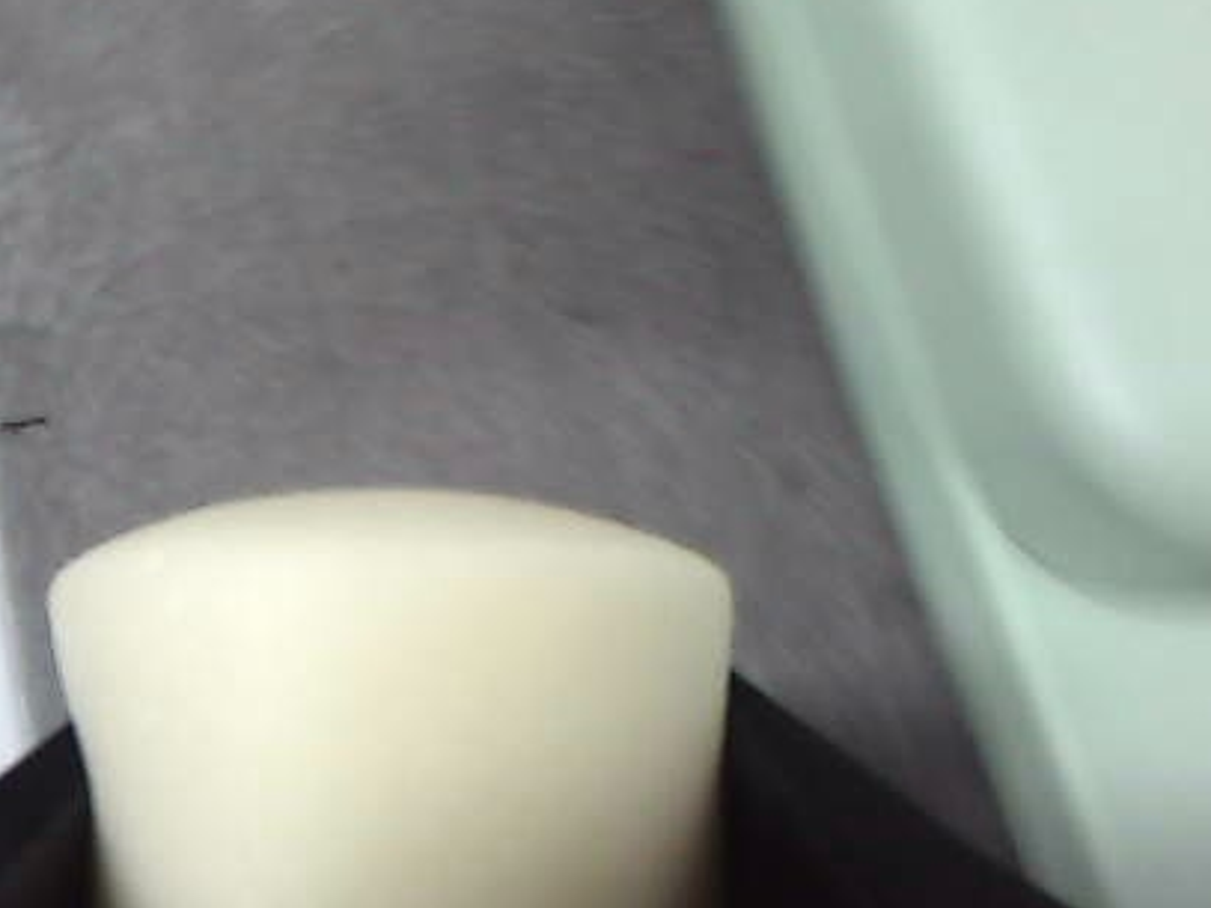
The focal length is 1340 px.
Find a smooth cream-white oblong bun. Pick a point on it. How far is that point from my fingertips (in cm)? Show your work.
Where the fingertips would meet: pixel (436, 704), depth ≈ 12.3 cm
Smooth cream-white oblong bun: pixel (397, 730), depth ≈ 8.3 cm
Forward = object depth - fingertip depth = 8.3 - 12.3 = -4.0 cm
Right of the fingertips ≈ -0.3 cm
Down from the fingertips ≈ -0.8 cm
Distance = √(forward² + right² + down²) = √((-4.0)² + (-0.3)² + (-0.8)²) = 4.1 cm
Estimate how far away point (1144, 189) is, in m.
0.160
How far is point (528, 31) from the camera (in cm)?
26.4
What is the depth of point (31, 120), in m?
0.261
